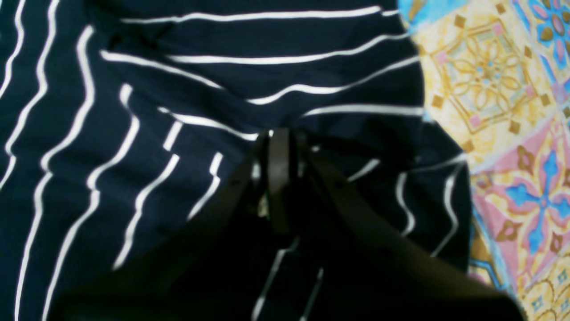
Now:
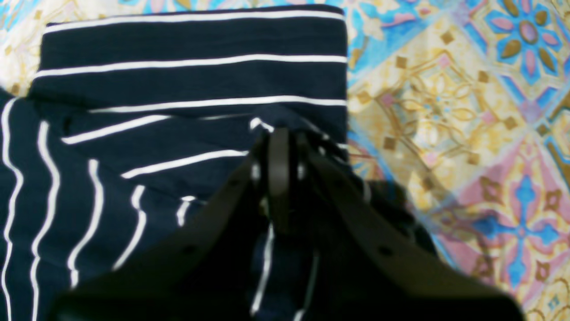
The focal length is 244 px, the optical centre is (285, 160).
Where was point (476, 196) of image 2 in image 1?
[511, 164]
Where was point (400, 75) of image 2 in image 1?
[457, 34]
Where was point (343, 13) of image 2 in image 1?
out of view
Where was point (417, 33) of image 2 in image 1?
out of view
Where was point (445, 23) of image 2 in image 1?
out of view
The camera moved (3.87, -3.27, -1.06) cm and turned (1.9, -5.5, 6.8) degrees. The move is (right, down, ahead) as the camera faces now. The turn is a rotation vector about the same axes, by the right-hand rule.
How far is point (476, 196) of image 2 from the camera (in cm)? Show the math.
In image 1: (511, 164)
Lens distortion: small
Without the rotation = (511, 164) rotated by (-1.9, 5.5, -6.8) degrees = (558, 142)
Shift in x = 558 - 476 = 82 px
Pixels from centre = 558 - 285 = 273 px
Depth = (focal length × move right - pixels from centre × move ahead) / shift = (244 × 3.87 - 273 × (-1.06)) / 82 = (944.28 - (-289.38)) / 82 = 1233.66 / 82 = 15.0 cm
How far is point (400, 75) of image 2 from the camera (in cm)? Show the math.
In image 1: (457, 34)
Lens distortion: small
Without the rotation = (457, 34) rotated by (-1.9, 5.5, -6.8) degrees = (474, 14)
Shift in x = 474 - 400 = 74 px
Pixels from centre = 474 - 285 = 189 px
Depth = (focal length × move right - pixels from centre × move ahead) / shift = (244 × 3.87 - 189 × (-1.06)) / 74 = (944.28 - (-200.34)) / 74 = 1144.62 / 74 = 15.5 cm
